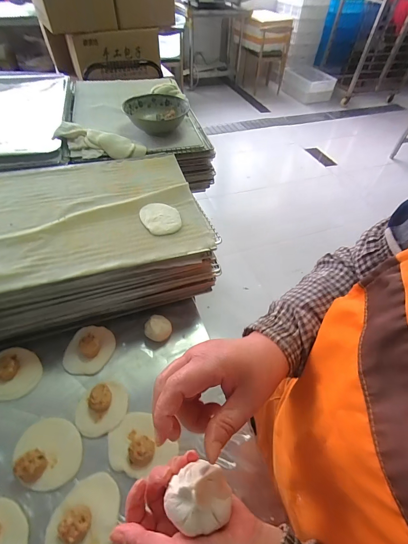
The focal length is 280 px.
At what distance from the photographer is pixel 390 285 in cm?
19.8

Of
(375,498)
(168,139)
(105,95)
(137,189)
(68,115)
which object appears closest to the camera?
(375,498)

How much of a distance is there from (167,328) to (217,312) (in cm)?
95.6

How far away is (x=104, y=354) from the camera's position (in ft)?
1.820

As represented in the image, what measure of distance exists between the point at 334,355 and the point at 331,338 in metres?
0.017

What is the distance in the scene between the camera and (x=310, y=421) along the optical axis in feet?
0.814

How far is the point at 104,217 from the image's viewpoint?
0.589 metres

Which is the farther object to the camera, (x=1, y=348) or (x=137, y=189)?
(x=137, y=189)

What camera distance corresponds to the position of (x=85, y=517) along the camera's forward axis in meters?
0.384

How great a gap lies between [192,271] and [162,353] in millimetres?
179

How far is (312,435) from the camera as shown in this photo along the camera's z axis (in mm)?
238

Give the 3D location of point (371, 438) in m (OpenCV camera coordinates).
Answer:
(0.104, 0.104, 0.175)

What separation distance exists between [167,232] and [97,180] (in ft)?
0.876

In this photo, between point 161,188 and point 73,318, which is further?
point 161,188

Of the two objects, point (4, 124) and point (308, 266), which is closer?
point (4, 124)

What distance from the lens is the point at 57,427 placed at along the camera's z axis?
1.539ft

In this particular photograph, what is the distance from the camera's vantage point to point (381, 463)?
0.540 ft

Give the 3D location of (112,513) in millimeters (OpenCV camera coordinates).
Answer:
(-131, 346, 400)

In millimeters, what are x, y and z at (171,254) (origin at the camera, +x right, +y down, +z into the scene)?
(-62, -34, 533)

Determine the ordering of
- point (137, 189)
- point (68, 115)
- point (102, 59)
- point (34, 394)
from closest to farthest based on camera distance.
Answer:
1. point (34, 394)
2. point (137, 189)
3. point (68, 115)
4. point (102, 59)

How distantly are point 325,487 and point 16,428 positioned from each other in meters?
0.496

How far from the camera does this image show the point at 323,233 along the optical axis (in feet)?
5.797

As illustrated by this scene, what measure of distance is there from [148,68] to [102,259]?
177.5cm
